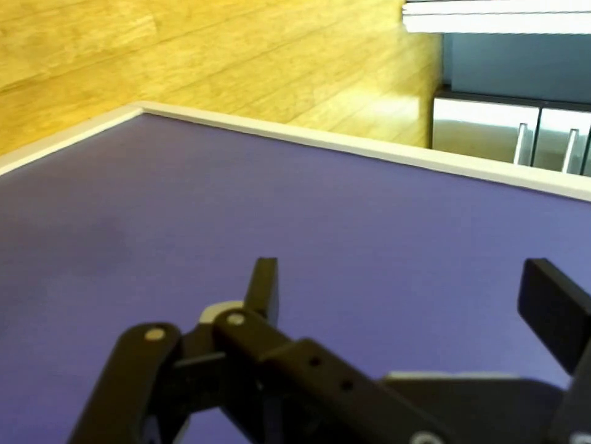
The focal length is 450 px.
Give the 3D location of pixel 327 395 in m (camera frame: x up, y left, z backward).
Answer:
(-0.032, -0.006, -0.082)

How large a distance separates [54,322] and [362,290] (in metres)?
0.356

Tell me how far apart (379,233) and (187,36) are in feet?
3.238

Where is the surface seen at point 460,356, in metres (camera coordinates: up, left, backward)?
(-0.122, -0.150, -0.402)

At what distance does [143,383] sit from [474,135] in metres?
2.807

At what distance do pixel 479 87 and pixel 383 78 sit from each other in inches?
29.04

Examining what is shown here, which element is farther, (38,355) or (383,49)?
(383,49)

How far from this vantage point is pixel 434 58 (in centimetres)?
249.0

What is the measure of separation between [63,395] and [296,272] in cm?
26.1

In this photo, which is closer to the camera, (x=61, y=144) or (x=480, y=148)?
(x=61, y=144)

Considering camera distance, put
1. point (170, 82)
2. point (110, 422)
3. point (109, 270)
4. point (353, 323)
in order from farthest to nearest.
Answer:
point (170, 82)
point (109, 270)
point (353, 323)
point (110, 422)

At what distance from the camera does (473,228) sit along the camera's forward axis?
563 mm

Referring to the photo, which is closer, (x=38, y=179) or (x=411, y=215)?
(x=411, y=215)

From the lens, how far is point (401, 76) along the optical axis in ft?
7.467

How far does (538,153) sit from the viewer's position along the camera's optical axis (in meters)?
2.429

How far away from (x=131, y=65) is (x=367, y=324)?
3.403 feet

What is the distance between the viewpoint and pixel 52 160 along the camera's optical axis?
1.006m

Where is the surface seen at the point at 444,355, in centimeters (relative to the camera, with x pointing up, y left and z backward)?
(-12.2, -13.6, -40.5)

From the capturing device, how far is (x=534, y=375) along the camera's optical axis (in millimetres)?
375

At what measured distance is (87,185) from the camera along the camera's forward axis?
85.5 cm

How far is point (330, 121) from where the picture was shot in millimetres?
1910

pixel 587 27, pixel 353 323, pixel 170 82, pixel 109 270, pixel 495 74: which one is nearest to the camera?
pixel 353 323

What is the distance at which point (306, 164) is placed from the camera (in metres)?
0.793
